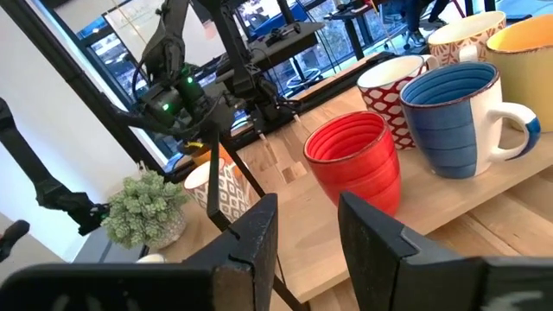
Dragging the mouse pointer from the green spiky plant ball to the red mug at pixel [354, 130] in this image, which way would it move, right or left?
a: left b: right
b
Camera's-eye view: which sideways move, left or right, would risk hitting the green spiky plant ball?
a: right b: left
b
To drag the blue-rimmed mug at pixel [455, 109] toward the middle of the image, which side of it do you hold, left or right?
a: left b: right
a
If a visual-servo error is the blue-rimmed mug at pixel [455, 109]'s pixel position minus the red mug at pixel [354, 130]'s, does the x part of that error point right or left?
a: left b: right
b
Suppose a person claims the green spiky plant ball is farther from the lens than the red mug at pixel [354, 130]. Is that person right or wrong?
a: right b: wrong
a
Relative to the green spiky plant ball, does the blue-rimmed mug at pixel [455, 109] belong to the foreground or the background of the shot?
a: the foreground b: the background
a
